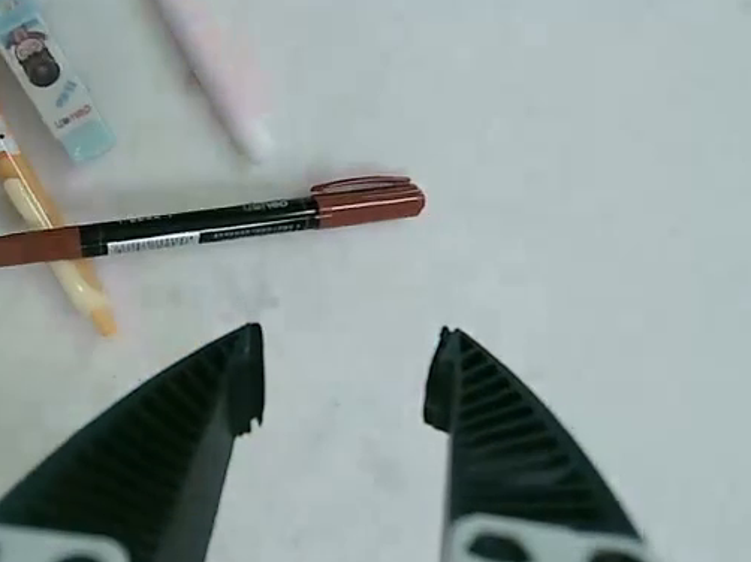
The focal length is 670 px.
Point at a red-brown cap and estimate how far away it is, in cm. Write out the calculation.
Pixel: (368, 199)
Edge pixels: (319, 206), (422, 192)
Span in pixels = √((422 - 319)² + (206 - 192)²) = 104 px
Physical span ≈ 3.6 cm
Distance = focal length × physical span / span in pixels = 670 × 3.6 / 104 = 23.2 cm
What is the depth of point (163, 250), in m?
0.219
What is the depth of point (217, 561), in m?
0.234
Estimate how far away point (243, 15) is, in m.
0.215
